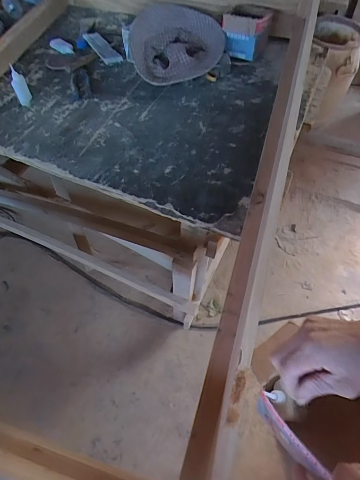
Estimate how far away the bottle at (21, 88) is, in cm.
85.9
